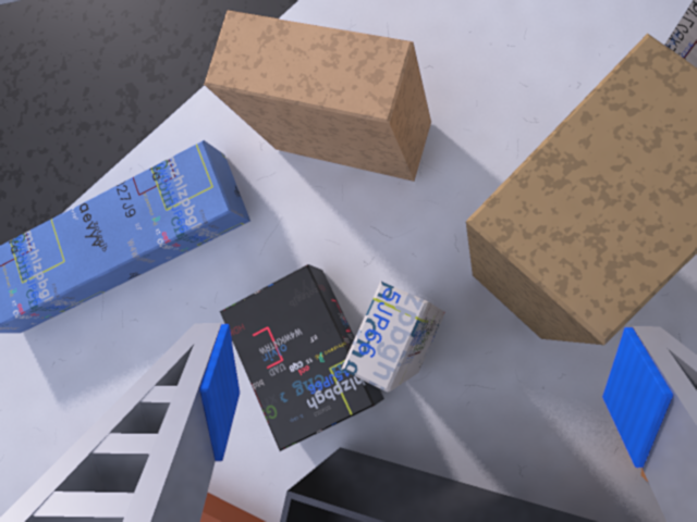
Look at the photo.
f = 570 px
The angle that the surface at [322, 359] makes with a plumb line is 90°.
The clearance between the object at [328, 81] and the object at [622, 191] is 0.041 m.
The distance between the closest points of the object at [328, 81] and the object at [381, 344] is 0.045 m.
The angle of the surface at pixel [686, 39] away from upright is 0°.
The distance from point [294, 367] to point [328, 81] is 0.099 m.
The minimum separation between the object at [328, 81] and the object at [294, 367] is 0.043 m.
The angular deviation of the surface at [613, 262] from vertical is 90°.
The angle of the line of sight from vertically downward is 15°.
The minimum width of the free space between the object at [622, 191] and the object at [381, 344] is 0.017 m.
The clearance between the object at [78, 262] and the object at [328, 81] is 0.021 m.
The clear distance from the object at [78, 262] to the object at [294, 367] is 0.033 m.
